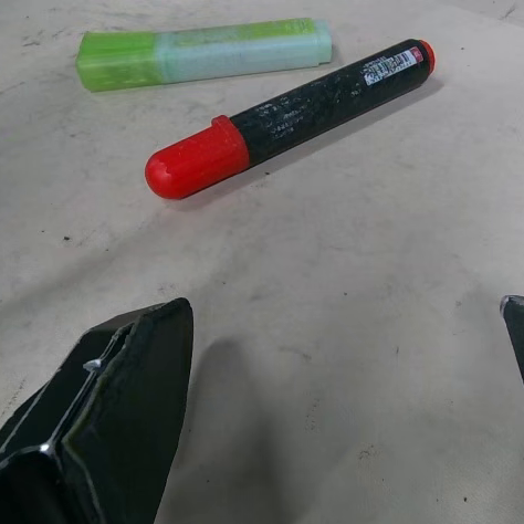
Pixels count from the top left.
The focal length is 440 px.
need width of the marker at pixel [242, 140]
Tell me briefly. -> I'd say 1.7 cm.
